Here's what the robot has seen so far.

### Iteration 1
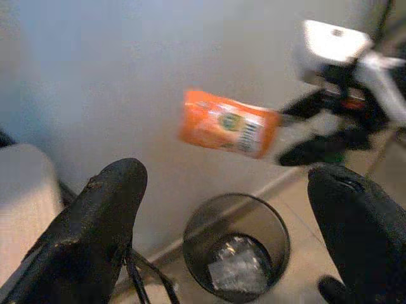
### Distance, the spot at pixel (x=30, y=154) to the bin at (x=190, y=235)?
roughly 526 millimetres

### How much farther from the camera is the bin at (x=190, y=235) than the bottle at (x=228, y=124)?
Something like 485 millimetres.

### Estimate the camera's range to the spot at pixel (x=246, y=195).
That's 736 millimetres.

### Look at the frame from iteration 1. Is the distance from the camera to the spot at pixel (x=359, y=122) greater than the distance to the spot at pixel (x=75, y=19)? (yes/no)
No.


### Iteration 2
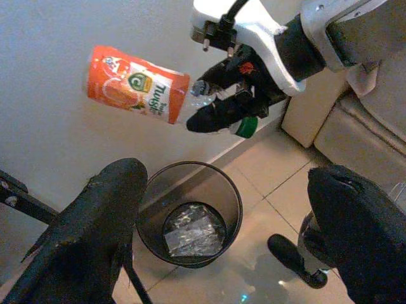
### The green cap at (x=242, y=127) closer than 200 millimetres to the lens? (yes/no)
No.

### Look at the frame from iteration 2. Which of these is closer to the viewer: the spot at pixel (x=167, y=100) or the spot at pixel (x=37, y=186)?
The spot at pixel (x=167, y=100) is closer.

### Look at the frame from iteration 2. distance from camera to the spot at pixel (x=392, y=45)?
The depth is 162 millimetres.

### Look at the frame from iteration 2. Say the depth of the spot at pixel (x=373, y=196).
The camera is 71 millimetres from the spot at pixel (x=373, y=196).

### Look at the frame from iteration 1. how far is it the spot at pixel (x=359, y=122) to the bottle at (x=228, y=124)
Close to 107 millimetres.

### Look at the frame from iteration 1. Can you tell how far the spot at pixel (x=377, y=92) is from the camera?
176 millimetres or so.

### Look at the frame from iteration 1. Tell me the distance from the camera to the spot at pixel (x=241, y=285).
That's 745 millimetres.

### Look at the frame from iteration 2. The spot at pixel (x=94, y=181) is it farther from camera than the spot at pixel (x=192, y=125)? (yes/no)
No.

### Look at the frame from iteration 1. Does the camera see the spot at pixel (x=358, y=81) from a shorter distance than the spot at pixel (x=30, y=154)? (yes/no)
Yes.

